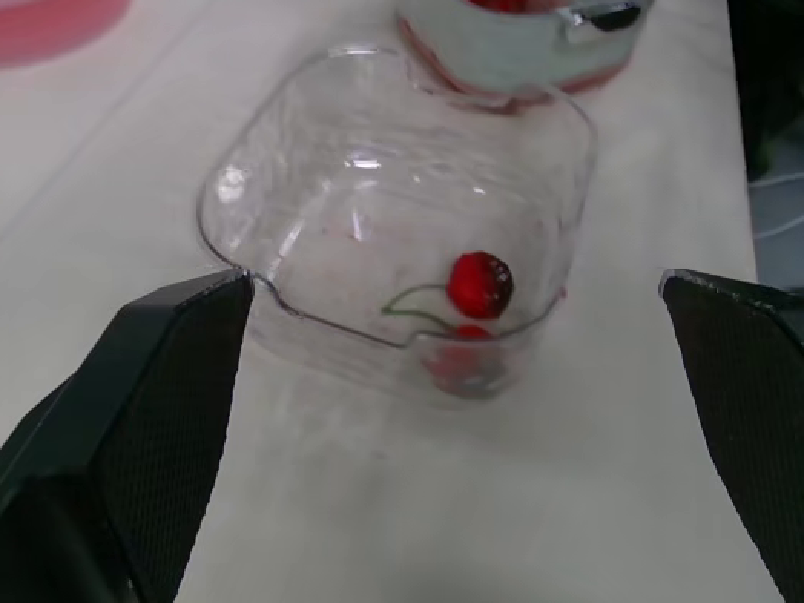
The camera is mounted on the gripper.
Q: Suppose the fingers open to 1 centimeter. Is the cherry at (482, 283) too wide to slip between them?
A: yes
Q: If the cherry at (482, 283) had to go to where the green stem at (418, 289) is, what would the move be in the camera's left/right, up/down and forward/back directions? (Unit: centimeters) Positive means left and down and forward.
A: (2.9, 0.4, 2.0)
